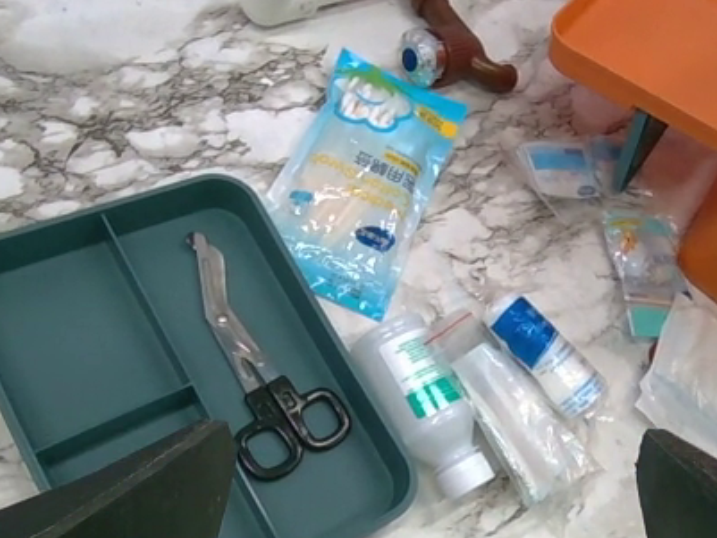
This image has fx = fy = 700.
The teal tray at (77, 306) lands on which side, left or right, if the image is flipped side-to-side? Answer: Right
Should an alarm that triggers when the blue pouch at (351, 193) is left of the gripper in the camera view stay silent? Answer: No
